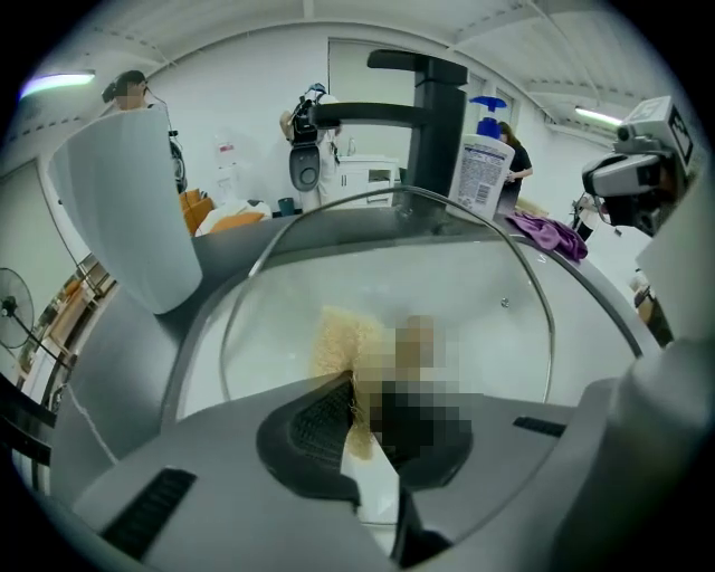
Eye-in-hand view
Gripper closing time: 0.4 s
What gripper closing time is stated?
The stated gripper closing time is 0.4 s.
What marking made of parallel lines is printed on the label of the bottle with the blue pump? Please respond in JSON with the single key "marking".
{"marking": "barcode"}
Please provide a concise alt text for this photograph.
A fisheye view from a robotic gripper working over a white sink, with people in the room beyond.
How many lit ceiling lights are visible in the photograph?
There are two lit ceiling lights visible.
From this vantage point, how far off is the surface at (292, 201) in feet? A rough figure will do. Digits only.
7
